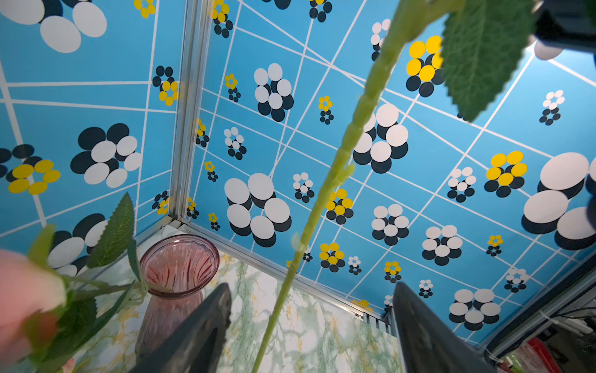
Relative to the broad green leaf at (116, 236), is the camera's pointing error a leftward one?
=> no
In a camera frame with z pointing forward, is the z-offset from the ribbed pink vase at (181, 262) to the broad green leaf at (116, 236) negative or positive?
=> negative
Does the right half of the photo contain more or less of the broad green leaf at (116, 236) than the left half?
=> less
